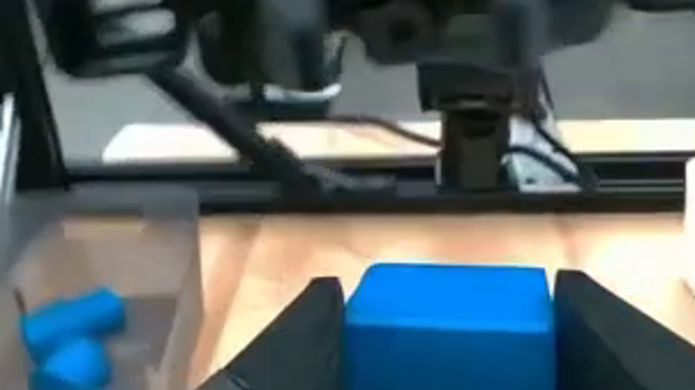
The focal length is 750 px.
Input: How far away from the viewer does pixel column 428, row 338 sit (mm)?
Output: about 104 mm
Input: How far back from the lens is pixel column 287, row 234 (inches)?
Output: about 23.3 in
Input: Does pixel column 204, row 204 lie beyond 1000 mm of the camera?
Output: no
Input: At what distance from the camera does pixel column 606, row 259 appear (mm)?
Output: about 529 mm
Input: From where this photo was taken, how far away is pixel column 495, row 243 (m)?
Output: about 0.558 m
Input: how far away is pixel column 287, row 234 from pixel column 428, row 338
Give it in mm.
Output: about 492 mm
